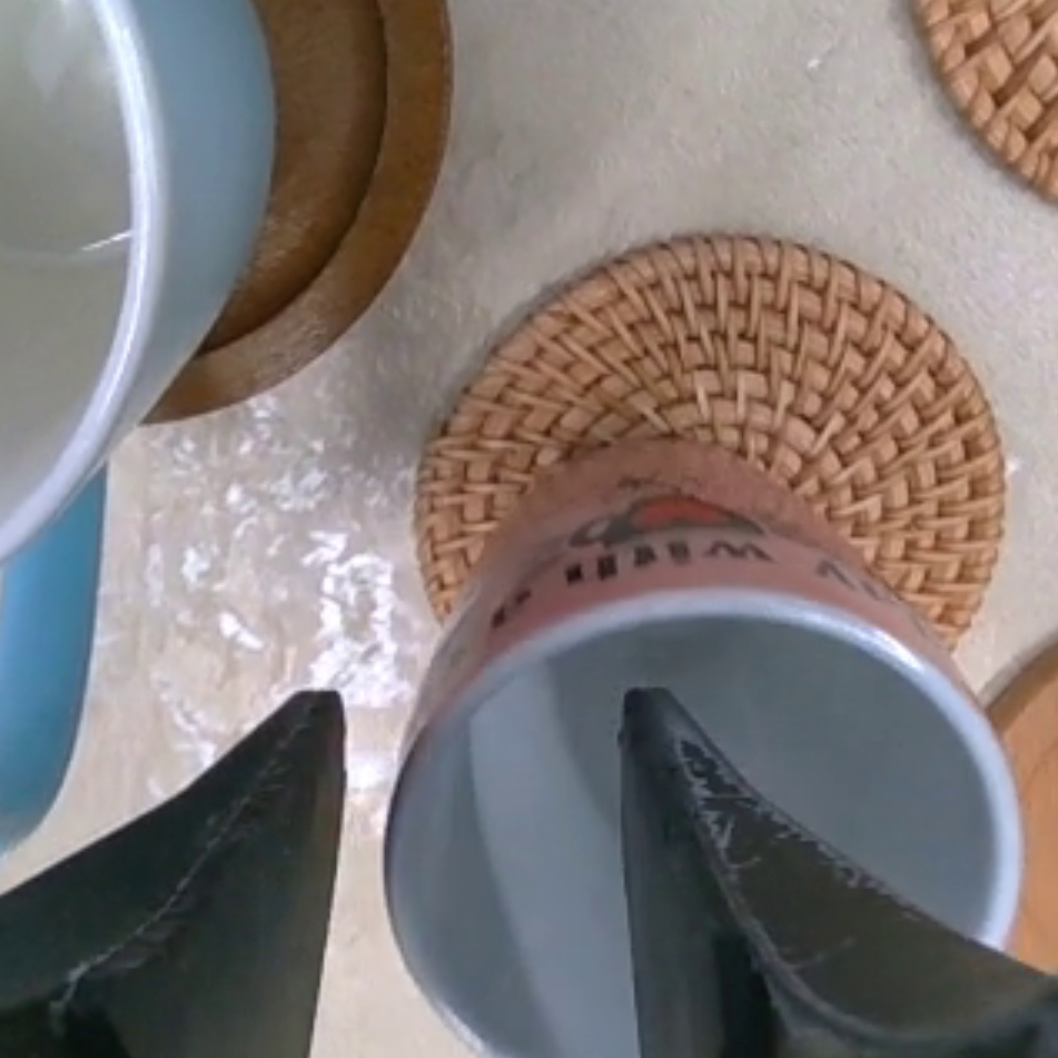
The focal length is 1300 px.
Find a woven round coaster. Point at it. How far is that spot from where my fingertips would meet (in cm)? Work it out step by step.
Where the fingertips would meet: pixel (482, 724), depth ≈ 14.8 cm
Woven round coaster: pixel (712, 362), depth ≈ 21.2 cm
Forward = object depth - fingertip depth = 21.2 - 14.8 = 6.4 cm
Right of the fingertips ≈ 3.4 cm
Down from the fingertips ≈ -4.8 cm
Distance = sqrt(forward^2 + right^2 + down^2) = sqrt(6.4^2 + 3.4^2 + (-4.8)^2) = 8.7 cm
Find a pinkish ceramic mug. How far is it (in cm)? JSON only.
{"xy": [622, 555], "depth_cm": 14.2}
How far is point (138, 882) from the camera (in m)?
0.090
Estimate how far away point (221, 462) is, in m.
0.222
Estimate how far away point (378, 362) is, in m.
0.216
